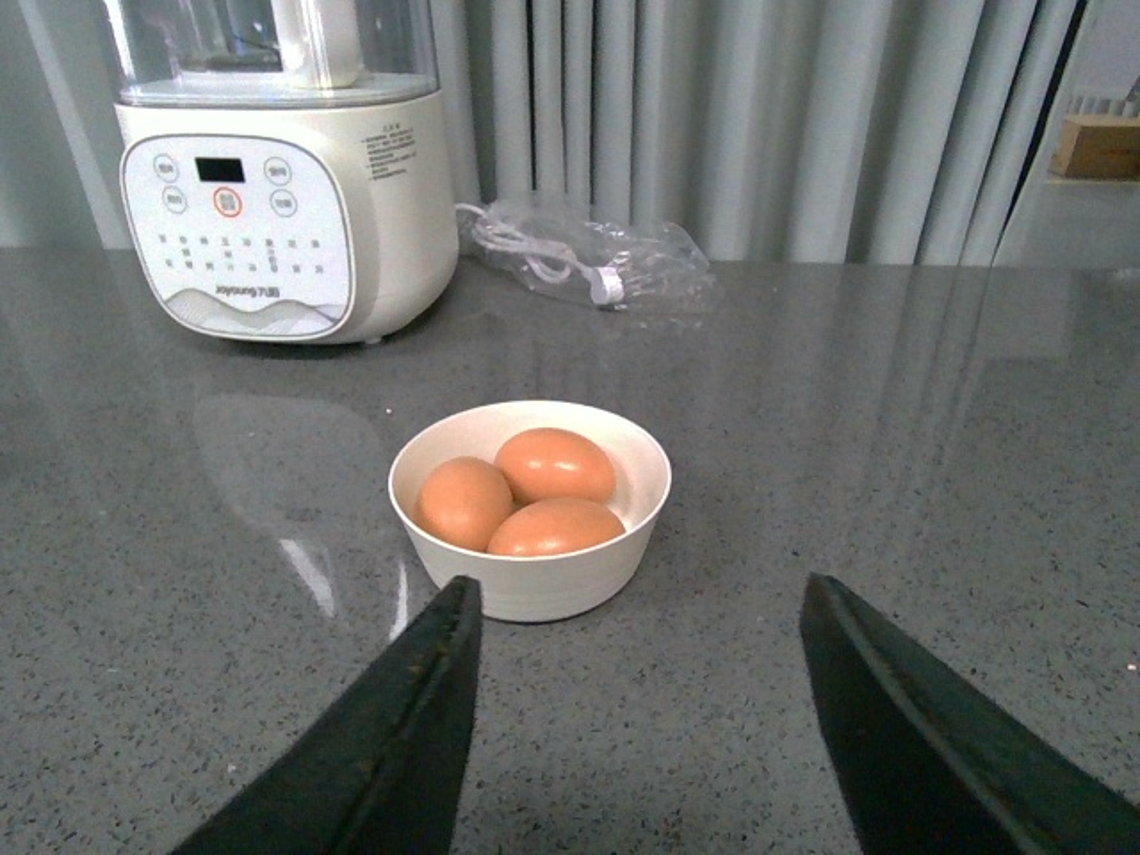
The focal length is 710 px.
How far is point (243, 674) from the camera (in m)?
0.265
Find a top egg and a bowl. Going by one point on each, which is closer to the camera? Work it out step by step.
Top egg: pixel (544, 462), depth ~ 32.2 cm
Bowl: pixel (553, 586), depth ~ 26.6 cm
Comparison: 26.6 < 32.2
Closer: bowl
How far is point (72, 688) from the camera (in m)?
0.259
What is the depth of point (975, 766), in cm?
6.6
